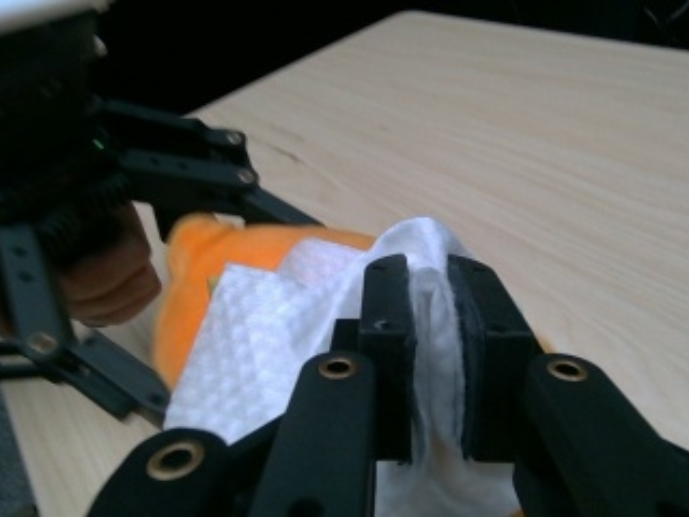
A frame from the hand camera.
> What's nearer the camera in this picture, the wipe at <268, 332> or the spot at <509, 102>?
Should be the wipe at <268, 332>.
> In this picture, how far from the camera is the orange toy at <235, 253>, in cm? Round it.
Roughly 14 centimeters.
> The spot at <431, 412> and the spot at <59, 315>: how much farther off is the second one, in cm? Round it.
About 6 centimeters.
